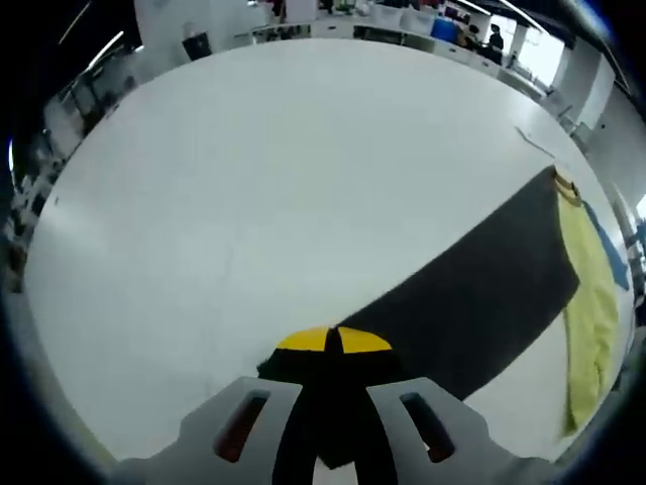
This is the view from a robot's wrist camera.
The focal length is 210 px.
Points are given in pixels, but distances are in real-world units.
Measure how far the spot at pixel (x=212, y=255) and the spot at pixel (x=500, y=254) are from each other.
237 mm

Guess how far the spot at pixel (x=500, y=254) is from the lens.
146 mm

Under 50 mm from the camera, the spot at pixel (x=291, y=297)? Return a boolean.
False

What's the straight distance from the spot at pixel (x=408, y=173) over to the spot at pixel (x=442, y=346)?
146 mm

Report the depth value at the spot at pixel (x=219, y=152).
196 mm

